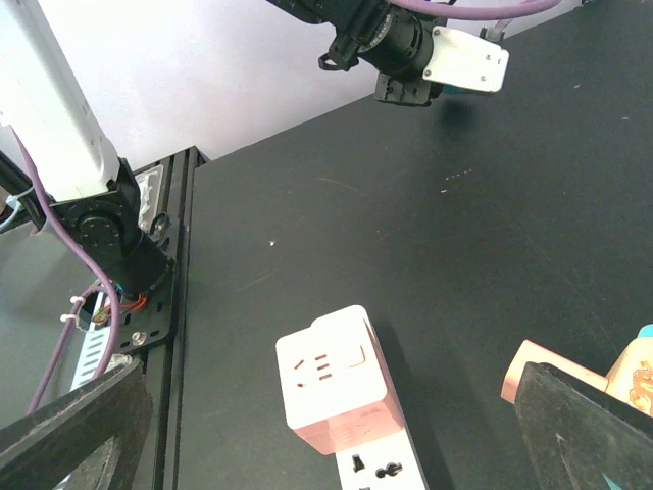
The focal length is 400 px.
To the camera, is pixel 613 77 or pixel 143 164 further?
pixel 143 164

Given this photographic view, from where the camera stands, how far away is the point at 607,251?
0.326 m

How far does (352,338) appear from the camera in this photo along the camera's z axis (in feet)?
0.792

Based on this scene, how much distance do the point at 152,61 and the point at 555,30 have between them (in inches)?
24.08

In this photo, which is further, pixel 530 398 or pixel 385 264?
pixel 385 264

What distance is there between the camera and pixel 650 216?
33.4cm

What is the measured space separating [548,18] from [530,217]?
0.488 m

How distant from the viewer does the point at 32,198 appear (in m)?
0.377

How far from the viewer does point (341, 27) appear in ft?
1.046

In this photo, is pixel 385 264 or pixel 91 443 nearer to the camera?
pixel 91 443

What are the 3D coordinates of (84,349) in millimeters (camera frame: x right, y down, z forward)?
(-266, 116, 442)

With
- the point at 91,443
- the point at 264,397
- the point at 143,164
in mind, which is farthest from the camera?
the point at 143,164

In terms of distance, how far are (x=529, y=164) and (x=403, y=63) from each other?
0.171 meters

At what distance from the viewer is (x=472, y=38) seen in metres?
0.389

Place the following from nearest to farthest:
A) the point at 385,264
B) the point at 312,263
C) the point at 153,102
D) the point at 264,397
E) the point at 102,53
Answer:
1. the point at 264,397
2. the point at 385,264
3. the point at 312,263
4. the point at 102,53
5. the point at 153,102

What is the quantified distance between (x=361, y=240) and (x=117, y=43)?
484 mm

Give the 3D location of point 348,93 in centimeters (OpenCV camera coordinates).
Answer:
(4.4, -26.0, 67.9)

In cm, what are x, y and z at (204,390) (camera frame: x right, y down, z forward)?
(-10.7, 13.1, 36.1)

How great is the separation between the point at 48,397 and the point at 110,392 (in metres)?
0.433

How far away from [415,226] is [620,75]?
0.324m

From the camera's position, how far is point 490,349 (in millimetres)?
303

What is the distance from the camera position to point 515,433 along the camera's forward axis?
26.1 centimetres

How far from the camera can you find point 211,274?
0.466 metres
